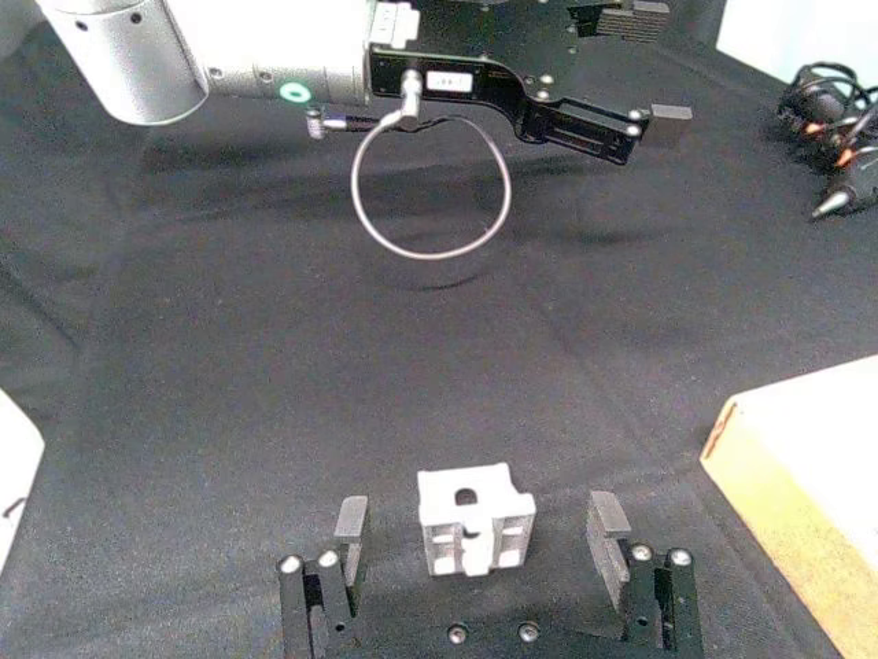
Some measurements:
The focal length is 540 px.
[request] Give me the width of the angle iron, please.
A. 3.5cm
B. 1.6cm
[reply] A.
